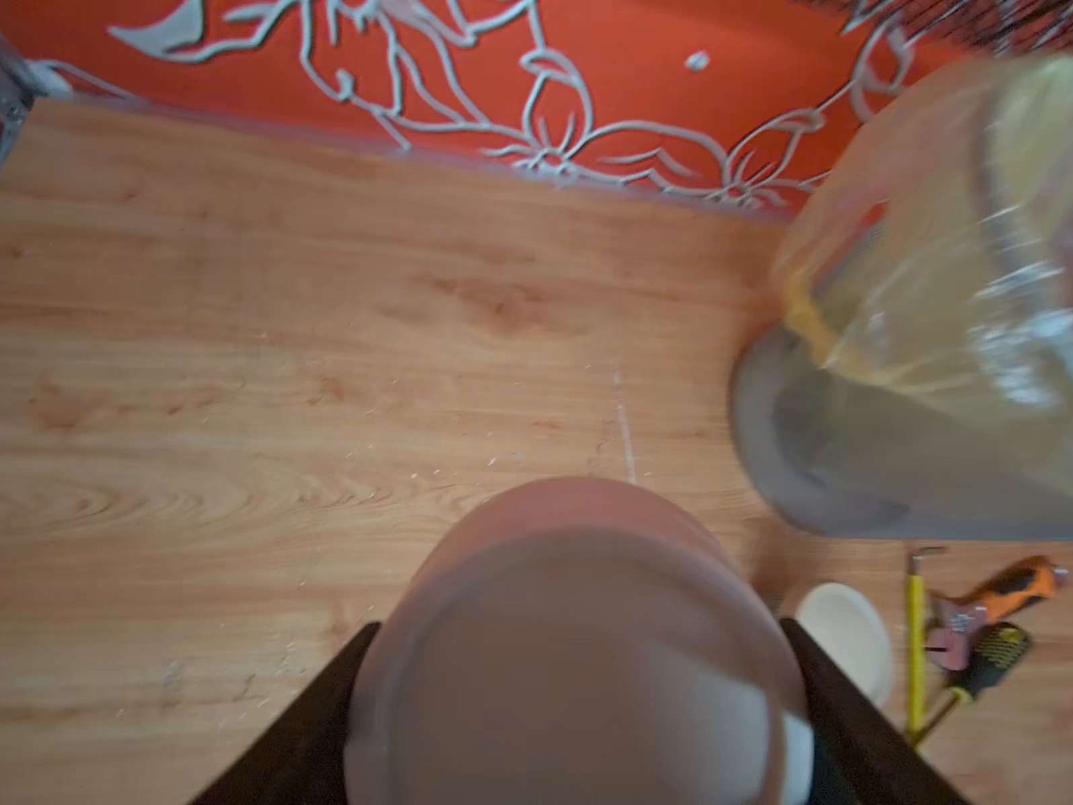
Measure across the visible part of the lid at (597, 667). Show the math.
Actual size: about 7.1 cm
Edge pixels: (364, 667), (795, 667)
Size in the image = 795 - 364 = 431 px
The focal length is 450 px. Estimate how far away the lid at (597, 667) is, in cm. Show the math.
Depth = focal length * actual size / size in the image = 450 * 7.1 / 431 = 7.4 cm
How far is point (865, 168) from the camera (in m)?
0.277
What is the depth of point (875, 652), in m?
0.330
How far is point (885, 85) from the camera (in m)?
0.437
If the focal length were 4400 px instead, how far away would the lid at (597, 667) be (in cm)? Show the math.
Depth = focal length * actual size / size in the image = 4400 * 7.1 / 431 = 72.5 cm
